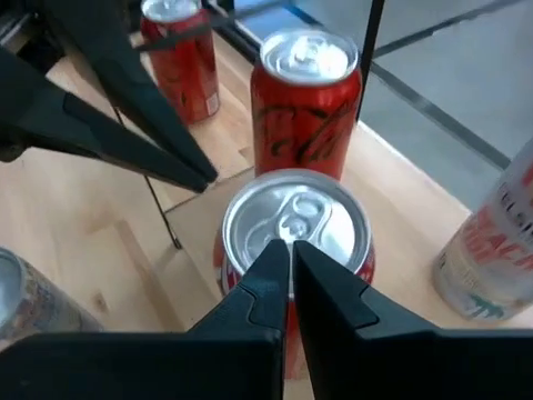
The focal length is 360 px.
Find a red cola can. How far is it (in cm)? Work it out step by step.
Pixel: (307, 82)
Edges: (251, 100), (358, 105)
Size in the image = √((358 − 251)² + (105 − 100)²) = 107 px
Real size ≈ 6.1 cm
Depth = focal length × real size ÷ size in the image = 360 × 6.1 ÷ 107 = 20.5 cm
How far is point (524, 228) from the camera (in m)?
0.16
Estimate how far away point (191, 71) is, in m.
0.35
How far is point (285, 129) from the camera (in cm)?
20.5
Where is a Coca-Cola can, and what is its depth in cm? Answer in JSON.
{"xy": [292, 206], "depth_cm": 13.8}
